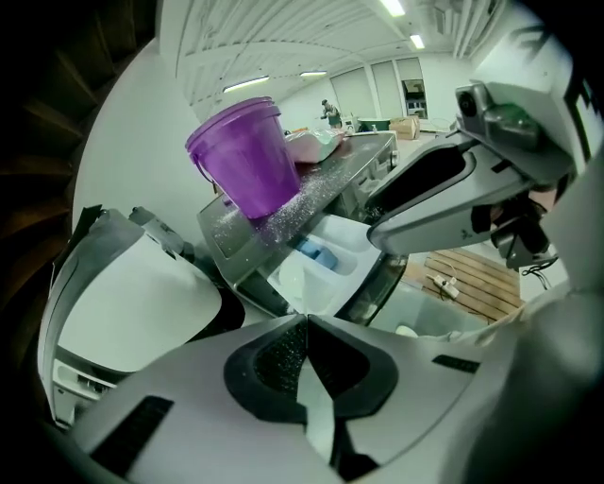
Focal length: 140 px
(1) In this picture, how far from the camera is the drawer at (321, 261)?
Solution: Close to 21.7 centimetres.
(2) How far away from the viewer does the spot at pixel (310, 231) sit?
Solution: I'd estimate 25.1 centimetres.
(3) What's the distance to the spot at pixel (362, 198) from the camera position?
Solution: Somewhere near 27.0 centimetres.
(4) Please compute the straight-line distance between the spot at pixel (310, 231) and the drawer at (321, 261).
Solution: Somewhere around 6.2 centimetres.
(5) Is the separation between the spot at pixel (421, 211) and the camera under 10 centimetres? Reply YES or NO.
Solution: YES.
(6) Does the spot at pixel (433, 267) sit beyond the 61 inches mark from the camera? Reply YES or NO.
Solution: NO.
